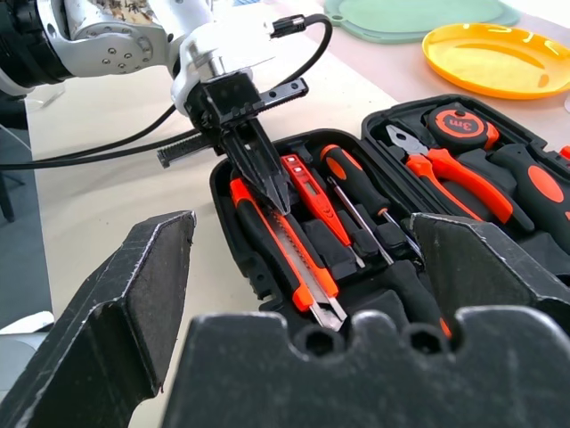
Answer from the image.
<question>What is the true 3D distance from the spot at x=101, y=365 to the utility knife at x=285, y=245? Use mm. Roughly is fine. Just the number.</question>
<answer>187</answer>
<question>Who is nearer to the camera, the spot at x=167, y=33 or the spot at x=411, y=148?</question>
<answer>spot at x=167, y=33</answer>
<question>How far is the spot at x=248, y=151 from me, looking through this camera? Use mm. Roughly is fine. Just the number.</question>
<answer>253</answer>
<question>What is the distance between the spot at x=248, y=151 and the spot at x=495, y=208, measured point to point? Use mm. Roughly is fine. Just the number.</question>
<answer>192</answer>
<question>Give me the range from the camera to the utility knife at x=285, y=245. Use mm. Roughly is fine. Just the number.</question>
<answer>241</answer>
<question>Pick the nearer of the spot at x=180, y=227 and the spot at x=495, y=208.</question>
<answer>spot at x=180, y=227</answer>
